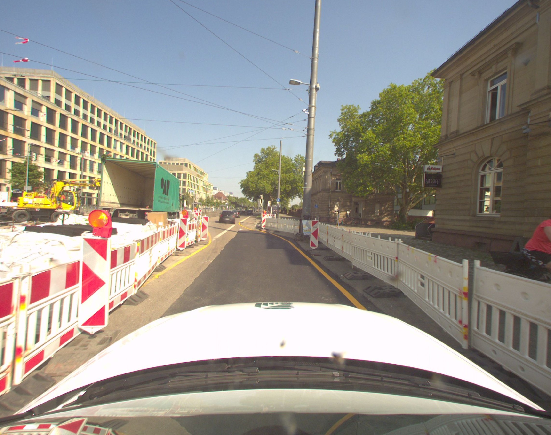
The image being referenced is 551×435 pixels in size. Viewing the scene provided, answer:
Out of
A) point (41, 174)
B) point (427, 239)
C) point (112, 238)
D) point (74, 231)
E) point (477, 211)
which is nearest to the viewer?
point (112, 238)

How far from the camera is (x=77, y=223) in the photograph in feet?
37.1

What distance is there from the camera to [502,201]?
10.4m

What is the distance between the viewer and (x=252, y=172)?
5765 centimetres

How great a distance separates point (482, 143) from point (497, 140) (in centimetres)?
68

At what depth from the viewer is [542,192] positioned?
8472mm

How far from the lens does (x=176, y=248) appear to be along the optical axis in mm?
8435

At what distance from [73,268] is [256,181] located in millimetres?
53445

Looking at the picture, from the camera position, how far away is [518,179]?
32.1 ft

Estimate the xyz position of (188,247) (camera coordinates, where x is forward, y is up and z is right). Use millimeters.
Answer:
(9676, -1238, -3611)

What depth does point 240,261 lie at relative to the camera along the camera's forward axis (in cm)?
725

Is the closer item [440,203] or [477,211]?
[477,211]

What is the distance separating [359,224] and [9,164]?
186 feet

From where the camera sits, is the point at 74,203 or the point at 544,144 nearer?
the point at 544,144

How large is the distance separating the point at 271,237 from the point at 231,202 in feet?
182

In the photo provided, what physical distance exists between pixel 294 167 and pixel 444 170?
148 feet

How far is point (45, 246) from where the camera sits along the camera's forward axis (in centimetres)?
814

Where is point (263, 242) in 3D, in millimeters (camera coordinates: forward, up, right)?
(11367, -1164, -578)

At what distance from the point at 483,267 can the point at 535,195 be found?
936 centimetres

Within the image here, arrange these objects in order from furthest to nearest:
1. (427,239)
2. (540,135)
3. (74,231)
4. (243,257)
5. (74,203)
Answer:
(74,203)
(427,239)
(74,231)
(540,135)
(243,257)

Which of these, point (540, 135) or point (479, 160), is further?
point (479, 160)

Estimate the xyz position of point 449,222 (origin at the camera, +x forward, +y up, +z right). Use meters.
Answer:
(13.31, -0.28, 9.64)

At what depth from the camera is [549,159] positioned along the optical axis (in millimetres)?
8280
